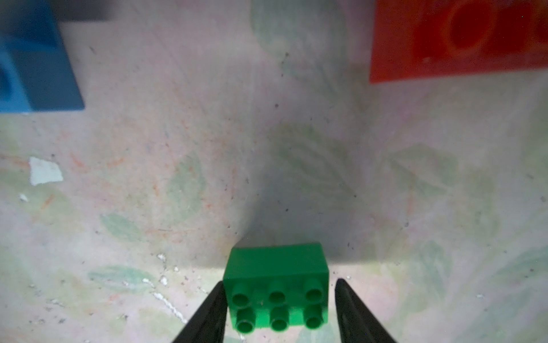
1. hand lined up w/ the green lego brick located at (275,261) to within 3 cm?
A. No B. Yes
B. Yes
